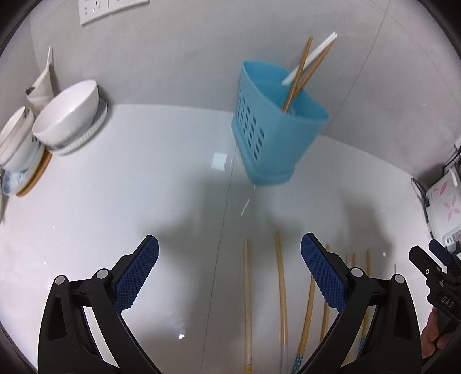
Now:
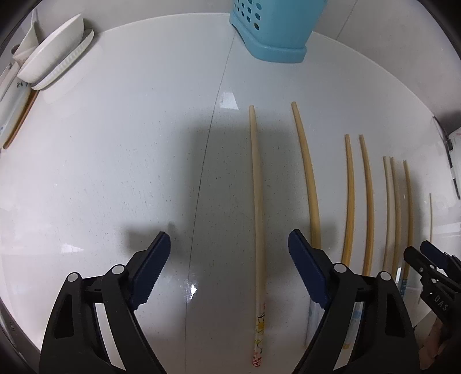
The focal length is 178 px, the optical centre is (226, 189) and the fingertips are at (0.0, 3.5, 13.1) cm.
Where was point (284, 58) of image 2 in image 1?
[275, 181]
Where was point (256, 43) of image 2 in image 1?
[253, 169]
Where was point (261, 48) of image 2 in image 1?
[256, 175]
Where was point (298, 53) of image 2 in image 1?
[287, 175]
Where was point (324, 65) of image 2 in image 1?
[309, 177]
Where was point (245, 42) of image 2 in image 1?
[244, 162]
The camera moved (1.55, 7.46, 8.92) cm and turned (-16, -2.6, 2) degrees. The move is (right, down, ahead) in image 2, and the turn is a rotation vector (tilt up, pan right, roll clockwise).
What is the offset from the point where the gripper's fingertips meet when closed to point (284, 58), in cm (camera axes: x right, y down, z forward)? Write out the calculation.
Match in image 1: (275, 181)
Lens distortion: too large to triangulate
Estimated depth ≈ 17.0 cm
Right of the camera ≈ 7.4 cm
Down from the camera ≈ -16.4 cm
Offset = (right, down, depth) - fingertips = (7.4, -16.4, 17.0) - (0.0, 3.5, 13.1) = (7.4, -19.9, 3.9) cm
Is that point where the fingertips would close? no
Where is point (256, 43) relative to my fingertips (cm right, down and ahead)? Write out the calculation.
Match in image 1: (253, 169)
Lens distortion: too large to triangulate
Estimated depth ≈ 16.0 cm
Right of the camera ≈ 3.8 cm
Down from the camera ≈ -17.8 cm
Offset = (right, down, depth) - fingertips = (3.8, -17.8, 16.0) - (0.0, 3.5, 13.1) = (3.8, -21.3, 2.9) cm
Is that point where the fingertips would close? no
